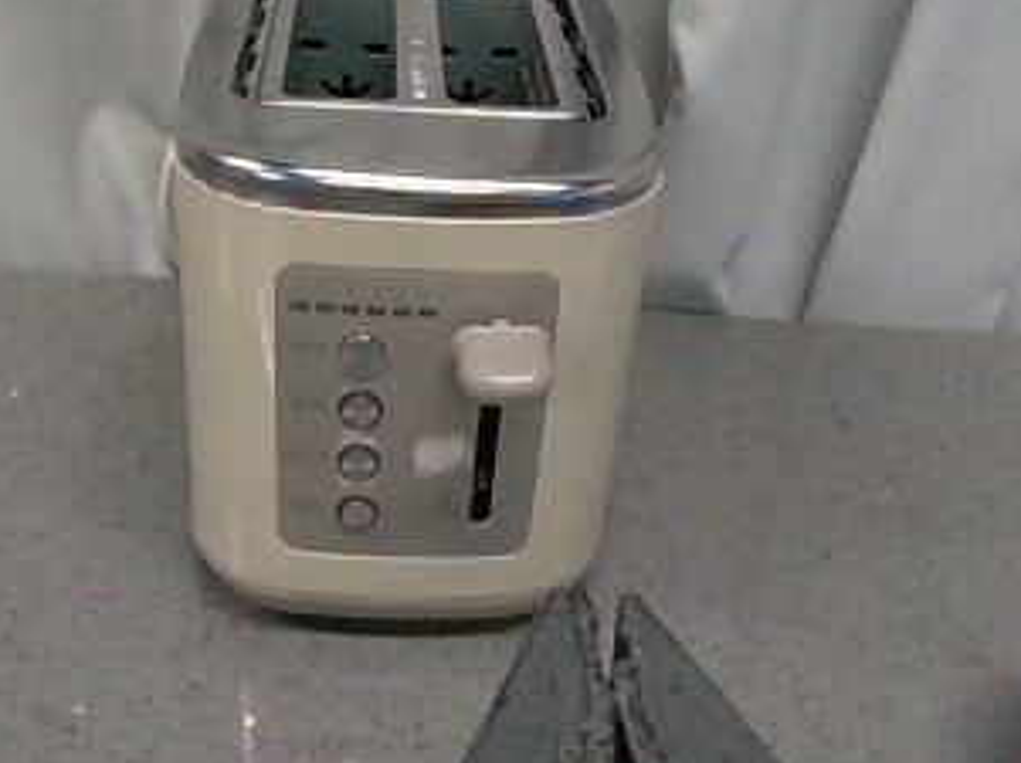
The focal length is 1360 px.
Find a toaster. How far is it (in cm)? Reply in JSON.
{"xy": [418, 150], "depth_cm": 39.7}
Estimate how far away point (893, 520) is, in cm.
57.1
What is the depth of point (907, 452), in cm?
61.5
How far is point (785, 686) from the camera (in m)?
0.483
